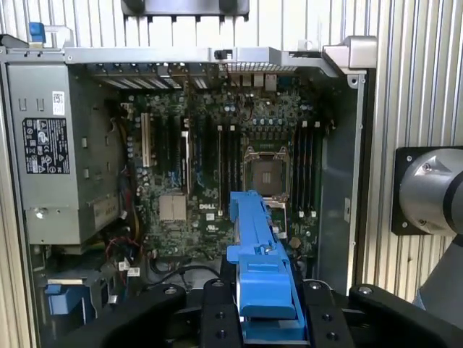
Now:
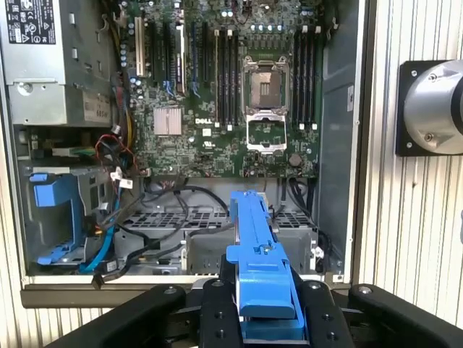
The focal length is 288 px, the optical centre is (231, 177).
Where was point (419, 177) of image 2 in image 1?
[415, 253]
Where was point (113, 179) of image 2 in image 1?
[122, 270]
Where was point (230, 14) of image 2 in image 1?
[232, 108]
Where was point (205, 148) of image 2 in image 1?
[208, 231]
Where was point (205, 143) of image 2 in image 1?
[208, 227]
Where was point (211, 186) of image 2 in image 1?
[214, 265]
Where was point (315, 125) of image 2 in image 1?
[314, 212]
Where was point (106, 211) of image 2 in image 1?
[116, 303]
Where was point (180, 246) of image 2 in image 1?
hidden
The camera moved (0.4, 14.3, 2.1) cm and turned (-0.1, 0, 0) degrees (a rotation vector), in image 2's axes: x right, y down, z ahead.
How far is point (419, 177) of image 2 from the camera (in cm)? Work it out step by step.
In image 1: (415, 253)
Lens distortion: small
With the camera's turn undone = (415, 253) rotated by (0.1, 0, 0) degrees = (415, 252)
Parallax in y = 252 - 177 = 75 px
Pixels from centre = 252 - 177 = 75 px
Depth = (focal length * move down - pixels from centre * move ahead) / parallax = (288 * 14.3 - 75 * 2.1) / 75 = (4118.4 - 157.5) / 75 = 3960.9 / 75 = 52.8 cm
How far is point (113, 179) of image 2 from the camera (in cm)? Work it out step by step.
In image 1: (122, 270)
Lens distortion: small
With the camera's turn undone = (122, 270) rotated by (0.1, 0, 0) degrees = (122, 269)
Parallax in y = 269 - 179 = 90 px
Pixels from centre = 269 - 177 = 92 px
Depth = (focal length * move down - pixels from centre * move ahead) / parallax = (288 * 14.3 - 92 * 2.1) / 90 = (4118.4 - 193.2) / 90 = 3925.2 / 90 = 43.6 cm
